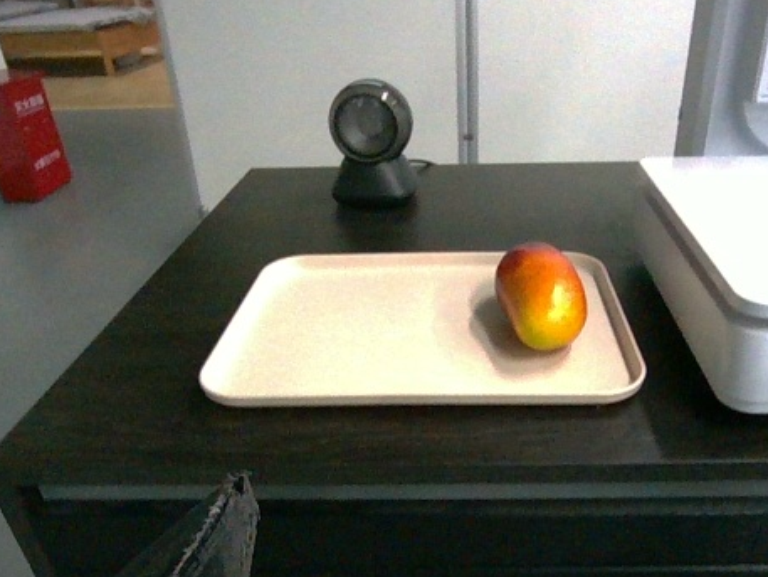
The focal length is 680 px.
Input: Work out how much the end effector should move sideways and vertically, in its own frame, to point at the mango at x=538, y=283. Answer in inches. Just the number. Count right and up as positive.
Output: [1.8, -5.6]
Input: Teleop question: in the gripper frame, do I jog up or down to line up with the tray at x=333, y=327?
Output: down
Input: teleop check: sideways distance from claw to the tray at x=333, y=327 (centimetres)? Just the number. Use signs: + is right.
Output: -10.8
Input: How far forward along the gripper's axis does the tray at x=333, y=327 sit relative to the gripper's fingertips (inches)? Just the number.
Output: 15.1
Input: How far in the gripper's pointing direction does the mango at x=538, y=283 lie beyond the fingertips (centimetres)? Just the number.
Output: 35.0
